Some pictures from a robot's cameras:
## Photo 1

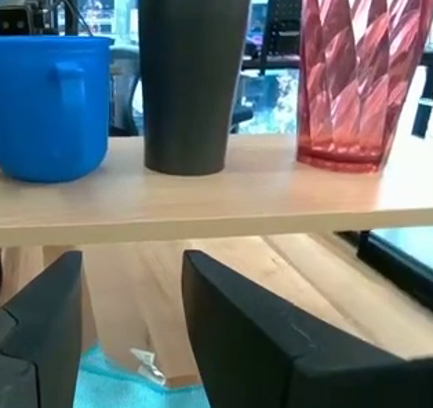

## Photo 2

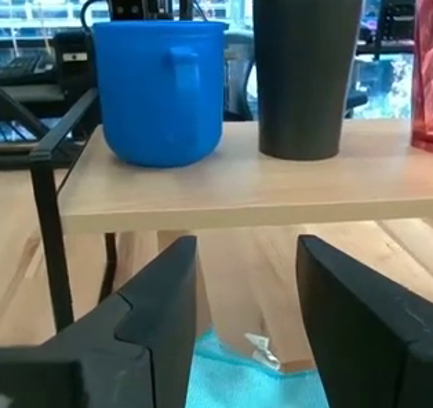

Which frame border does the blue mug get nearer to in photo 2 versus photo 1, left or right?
right
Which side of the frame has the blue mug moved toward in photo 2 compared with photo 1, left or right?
right
